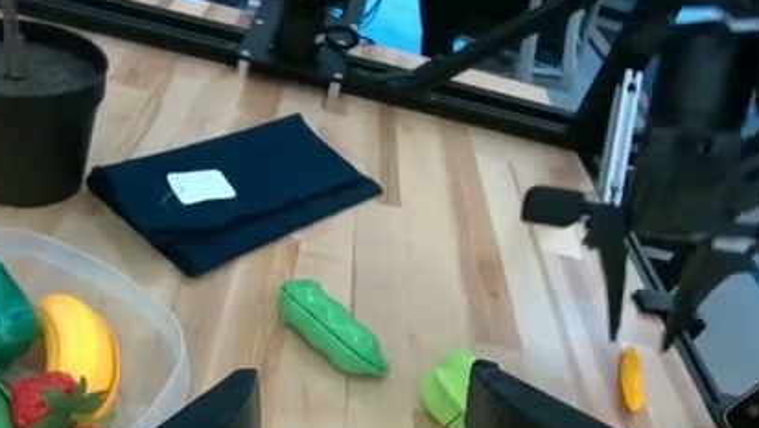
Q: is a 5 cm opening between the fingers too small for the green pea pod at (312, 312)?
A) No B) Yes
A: A
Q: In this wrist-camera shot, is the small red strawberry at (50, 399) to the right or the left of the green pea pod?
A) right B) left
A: B
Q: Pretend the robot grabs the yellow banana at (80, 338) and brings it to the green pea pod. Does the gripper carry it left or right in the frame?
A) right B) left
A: A
